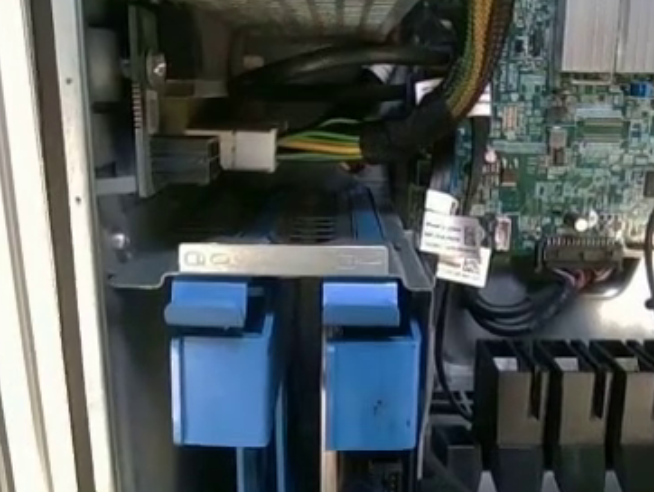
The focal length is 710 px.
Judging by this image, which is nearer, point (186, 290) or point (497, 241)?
point (186, 290)

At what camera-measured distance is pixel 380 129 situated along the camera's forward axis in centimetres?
21.7

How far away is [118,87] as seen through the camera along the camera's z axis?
0.520ft

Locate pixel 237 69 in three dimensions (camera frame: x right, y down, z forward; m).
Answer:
(-0.027, -0.053, 0.219)

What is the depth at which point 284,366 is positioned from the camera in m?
0.18

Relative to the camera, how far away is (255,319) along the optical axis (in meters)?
0.16

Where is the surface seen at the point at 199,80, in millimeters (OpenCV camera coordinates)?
(-32, -41, 182)

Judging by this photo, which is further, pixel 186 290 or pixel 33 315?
pixel 33 315

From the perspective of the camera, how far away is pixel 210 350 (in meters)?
0.16

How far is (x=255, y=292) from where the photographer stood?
158 millimetres

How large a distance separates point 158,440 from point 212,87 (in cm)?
9.6

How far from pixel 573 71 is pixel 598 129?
0.091 ft

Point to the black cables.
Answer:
(488, 302)

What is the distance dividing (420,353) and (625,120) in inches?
6.82

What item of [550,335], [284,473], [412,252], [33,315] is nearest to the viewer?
[412,252]

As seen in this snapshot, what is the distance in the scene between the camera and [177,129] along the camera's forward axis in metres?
0.18

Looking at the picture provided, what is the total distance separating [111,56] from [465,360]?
0.21 meters

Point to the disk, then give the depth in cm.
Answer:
[374, 373], 15.7 cm

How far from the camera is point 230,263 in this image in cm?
15.3
